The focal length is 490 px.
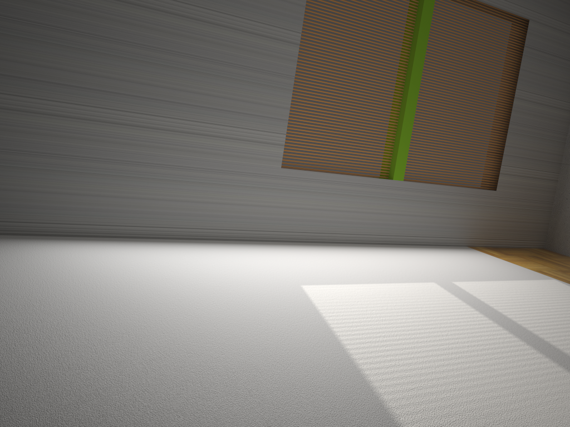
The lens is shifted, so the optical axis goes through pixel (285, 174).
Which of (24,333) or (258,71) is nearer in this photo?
(24,333)

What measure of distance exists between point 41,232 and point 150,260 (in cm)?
86

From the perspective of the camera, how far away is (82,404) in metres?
1.66

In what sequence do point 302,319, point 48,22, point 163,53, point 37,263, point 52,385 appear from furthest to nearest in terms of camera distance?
point 163,53, point 48,22, point 37,263, point 302,319, point 52,385

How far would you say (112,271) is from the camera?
301 centimetres

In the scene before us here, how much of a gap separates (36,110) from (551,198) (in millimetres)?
5772

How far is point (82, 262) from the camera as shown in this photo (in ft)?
10.1

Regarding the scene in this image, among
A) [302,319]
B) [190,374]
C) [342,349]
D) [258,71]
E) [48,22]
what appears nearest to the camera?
[190,374]

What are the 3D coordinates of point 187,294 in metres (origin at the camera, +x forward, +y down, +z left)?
(2.81, 0.69, 0.56)

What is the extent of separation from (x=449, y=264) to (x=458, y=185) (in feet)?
3.97

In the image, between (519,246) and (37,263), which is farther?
(519,246)

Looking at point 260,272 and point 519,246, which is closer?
point 260,272

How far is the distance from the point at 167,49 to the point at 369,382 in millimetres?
2732

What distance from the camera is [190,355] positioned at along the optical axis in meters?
2.11

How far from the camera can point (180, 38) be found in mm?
3736

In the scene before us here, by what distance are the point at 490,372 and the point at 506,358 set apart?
258mm

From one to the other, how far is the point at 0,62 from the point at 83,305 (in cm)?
181

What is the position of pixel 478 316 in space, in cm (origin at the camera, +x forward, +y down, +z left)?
(321, 93, -126)

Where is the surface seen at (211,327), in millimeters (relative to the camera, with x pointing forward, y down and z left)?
(2422, 754, 363)

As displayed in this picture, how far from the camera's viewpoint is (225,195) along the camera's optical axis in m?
4.10

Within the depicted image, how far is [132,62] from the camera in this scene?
3.60 meters

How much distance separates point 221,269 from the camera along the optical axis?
3357mm

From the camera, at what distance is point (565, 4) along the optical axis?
5.68 m
